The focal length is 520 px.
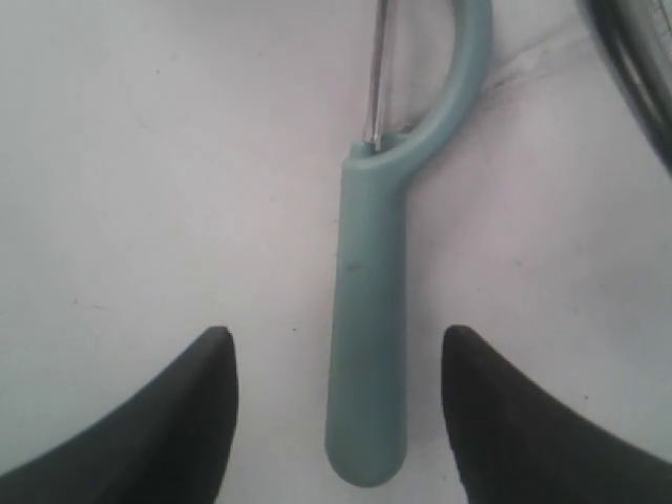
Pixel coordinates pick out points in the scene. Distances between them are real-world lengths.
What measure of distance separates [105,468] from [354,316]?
0.268ft

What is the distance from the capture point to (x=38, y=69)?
0.131m

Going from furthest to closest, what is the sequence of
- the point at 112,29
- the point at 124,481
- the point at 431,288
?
the point at 431,288
the point at 112,29
the point at 124,481

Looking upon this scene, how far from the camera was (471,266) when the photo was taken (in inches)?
6.03

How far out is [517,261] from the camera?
153 mm

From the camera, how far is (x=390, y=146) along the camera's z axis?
138mm

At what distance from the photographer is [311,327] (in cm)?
15.7

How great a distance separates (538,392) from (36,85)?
135 millimetres

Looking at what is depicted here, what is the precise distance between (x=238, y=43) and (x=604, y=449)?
115 millimetres

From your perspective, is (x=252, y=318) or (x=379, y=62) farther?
(x=252, y=318)

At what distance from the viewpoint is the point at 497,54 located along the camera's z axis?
13.5 centimetres

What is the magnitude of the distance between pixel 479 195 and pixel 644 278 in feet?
0.191

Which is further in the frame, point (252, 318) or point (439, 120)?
point (252, 318)

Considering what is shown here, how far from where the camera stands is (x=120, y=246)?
0.482 ft

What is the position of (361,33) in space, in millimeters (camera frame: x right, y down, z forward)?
(7, -50, 132)

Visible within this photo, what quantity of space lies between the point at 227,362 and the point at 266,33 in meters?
0.081

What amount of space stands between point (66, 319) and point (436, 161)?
116 mm

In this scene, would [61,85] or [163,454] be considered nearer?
[163,454]

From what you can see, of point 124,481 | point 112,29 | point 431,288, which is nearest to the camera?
point 124,481

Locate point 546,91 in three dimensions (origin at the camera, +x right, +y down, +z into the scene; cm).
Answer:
(5.6, -3.6, 13.8)

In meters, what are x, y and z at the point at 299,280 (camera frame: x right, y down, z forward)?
(-0.010, 0.015, 0.152)

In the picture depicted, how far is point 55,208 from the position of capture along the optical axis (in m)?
0.143

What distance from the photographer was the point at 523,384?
90mm
